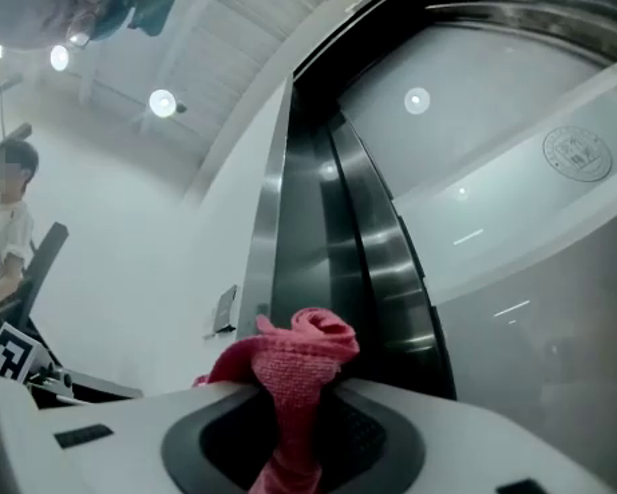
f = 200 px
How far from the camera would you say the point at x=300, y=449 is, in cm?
7.2 centimetres
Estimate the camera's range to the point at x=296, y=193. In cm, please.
34.9 centimetres
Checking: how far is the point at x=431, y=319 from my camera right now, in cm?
26.7 centimetres
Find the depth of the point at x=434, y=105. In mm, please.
456 millimetres
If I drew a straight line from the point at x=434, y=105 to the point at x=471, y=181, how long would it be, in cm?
31.0 centimetres
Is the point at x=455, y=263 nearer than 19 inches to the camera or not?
yes
